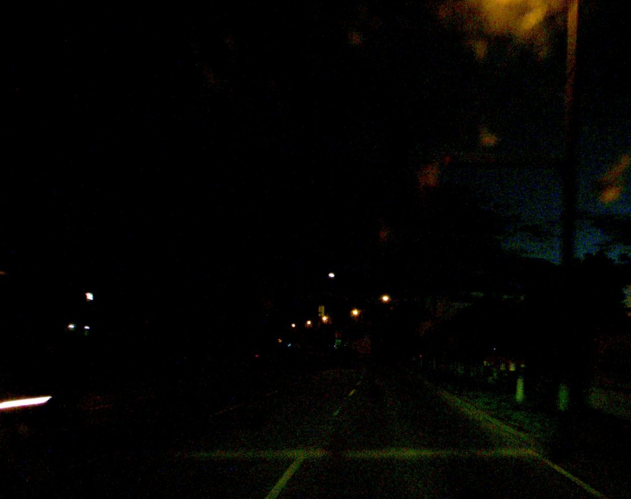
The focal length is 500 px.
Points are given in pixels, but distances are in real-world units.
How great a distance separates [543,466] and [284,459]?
11.7 feet

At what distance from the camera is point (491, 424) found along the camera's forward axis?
971cm

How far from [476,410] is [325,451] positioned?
20.4 feet

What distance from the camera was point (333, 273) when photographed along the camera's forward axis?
4192 cm

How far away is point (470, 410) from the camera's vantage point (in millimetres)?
12322

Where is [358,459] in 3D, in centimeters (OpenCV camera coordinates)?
(62, 297, 678)

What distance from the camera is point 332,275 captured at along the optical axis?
138ft

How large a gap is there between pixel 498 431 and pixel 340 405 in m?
6.03

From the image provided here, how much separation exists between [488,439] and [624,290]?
36896 mm

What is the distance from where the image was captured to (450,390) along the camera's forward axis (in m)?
17.9

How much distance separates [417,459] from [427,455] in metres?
0.32

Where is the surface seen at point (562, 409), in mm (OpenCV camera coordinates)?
(5619, 3476, 10266)

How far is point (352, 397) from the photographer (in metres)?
16.7

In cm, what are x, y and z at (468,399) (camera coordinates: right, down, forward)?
(467, 439, 1413)

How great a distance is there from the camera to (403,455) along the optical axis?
6.80m

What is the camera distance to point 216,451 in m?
7.61

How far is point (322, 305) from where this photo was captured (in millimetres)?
50568
